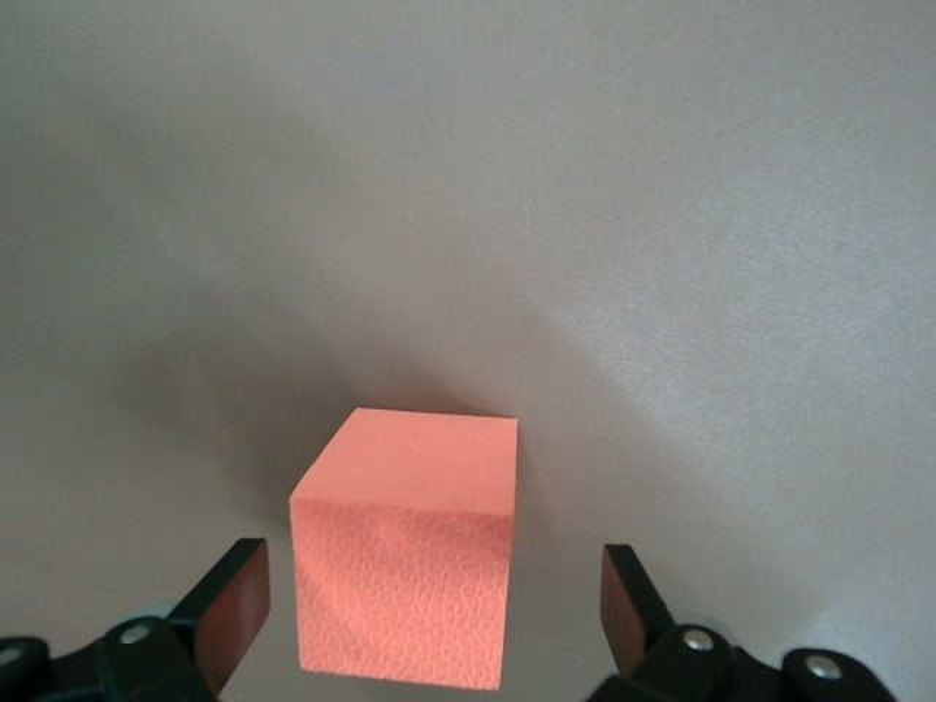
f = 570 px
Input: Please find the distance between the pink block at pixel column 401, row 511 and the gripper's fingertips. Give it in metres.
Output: Roughly 0.028 m.
